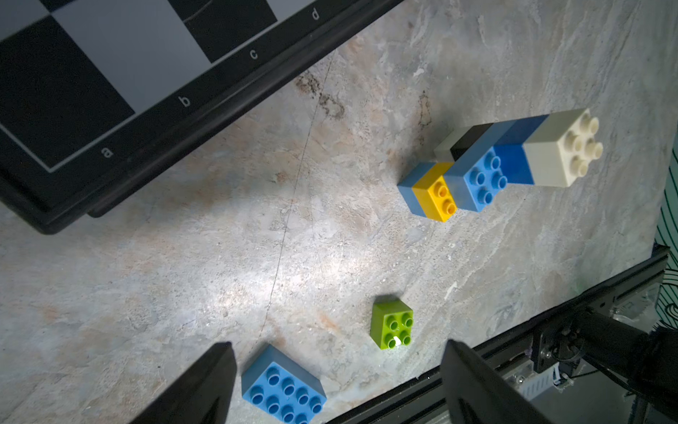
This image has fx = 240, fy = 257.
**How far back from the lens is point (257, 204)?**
~17.2 cm

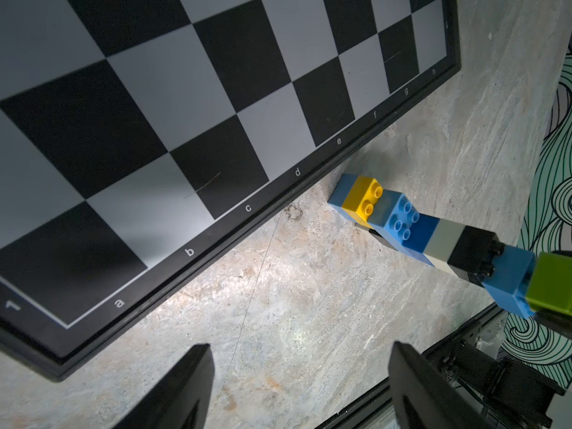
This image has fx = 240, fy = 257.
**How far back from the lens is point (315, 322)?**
~25.3 cm

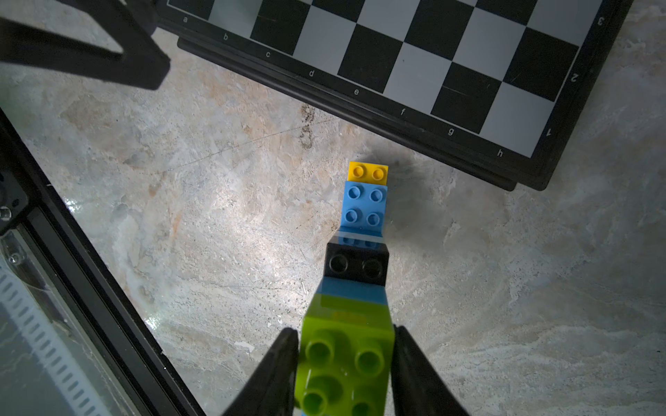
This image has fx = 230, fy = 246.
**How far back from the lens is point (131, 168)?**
~25.1 cm

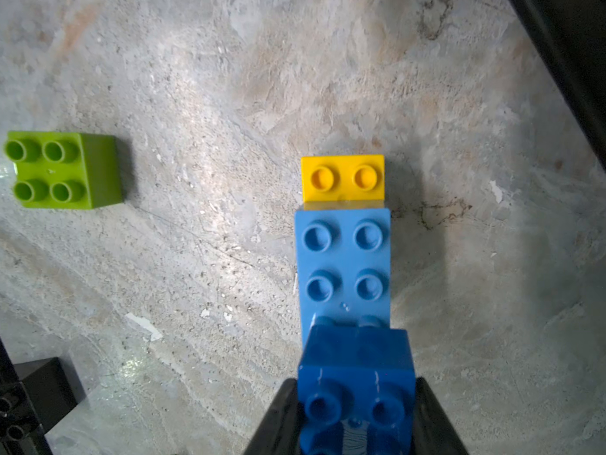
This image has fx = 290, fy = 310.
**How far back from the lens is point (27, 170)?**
~15.0 cm

